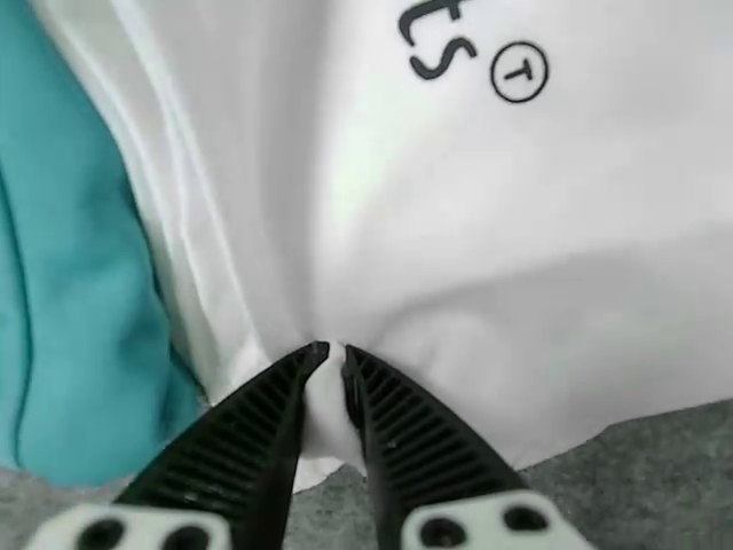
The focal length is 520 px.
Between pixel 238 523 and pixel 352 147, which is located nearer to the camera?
pixel 238 523

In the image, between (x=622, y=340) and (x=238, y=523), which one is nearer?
(x=238, y=523)

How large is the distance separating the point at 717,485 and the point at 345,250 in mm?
116

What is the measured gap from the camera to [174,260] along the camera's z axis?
120 mm

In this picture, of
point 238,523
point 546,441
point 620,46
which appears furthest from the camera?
point 546,441

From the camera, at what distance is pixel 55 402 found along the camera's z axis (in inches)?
4.42

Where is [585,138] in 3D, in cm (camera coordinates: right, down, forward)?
(5.0, -2.9, 11.3)

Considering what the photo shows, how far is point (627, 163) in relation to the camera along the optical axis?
11.4 centimetres

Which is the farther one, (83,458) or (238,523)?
(83,458)

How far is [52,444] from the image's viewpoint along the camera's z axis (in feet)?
0.375

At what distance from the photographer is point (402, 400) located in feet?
0.347

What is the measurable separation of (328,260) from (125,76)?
0.057 m

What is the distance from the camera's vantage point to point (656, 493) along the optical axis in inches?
5.39

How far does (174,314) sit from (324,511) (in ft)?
0.215

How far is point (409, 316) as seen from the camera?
0.122 meters

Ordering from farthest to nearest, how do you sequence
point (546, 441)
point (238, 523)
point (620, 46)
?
point (546, 441) → point (620, 46) → point (238, 523)

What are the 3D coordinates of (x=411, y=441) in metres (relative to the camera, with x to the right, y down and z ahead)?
(0.010, 0.031, 0.095)

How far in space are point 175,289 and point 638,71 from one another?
112 millimetres

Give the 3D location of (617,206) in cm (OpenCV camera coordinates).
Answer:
(5.8, -1.4, 11.5)

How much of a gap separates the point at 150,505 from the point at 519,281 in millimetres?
86

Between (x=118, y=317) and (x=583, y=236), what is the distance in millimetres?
103

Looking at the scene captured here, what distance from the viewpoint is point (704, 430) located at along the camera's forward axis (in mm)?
132

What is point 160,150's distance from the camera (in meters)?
0.112
